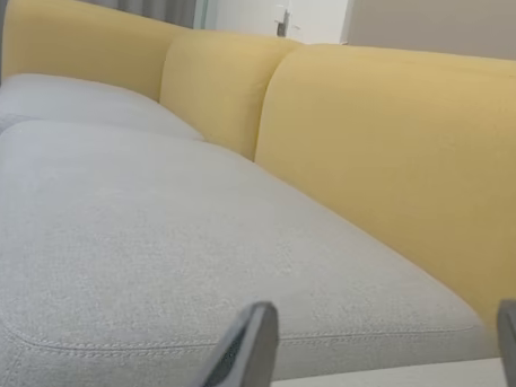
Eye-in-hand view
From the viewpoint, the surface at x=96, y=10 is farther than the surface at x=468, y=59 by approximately 1729 mm.
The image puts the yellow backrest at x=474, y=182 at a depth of 775 mm.
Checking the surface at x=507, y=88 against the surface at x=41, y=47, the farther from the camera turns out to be the surface at x=41, y=47.
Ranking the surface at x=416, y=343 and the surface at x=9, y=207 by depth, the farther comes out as the surface at x=9, y=207.
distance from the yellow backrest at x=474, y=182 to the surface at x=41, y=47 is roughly 2250 mm
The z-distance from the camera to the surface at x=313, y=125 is 1300 mm.
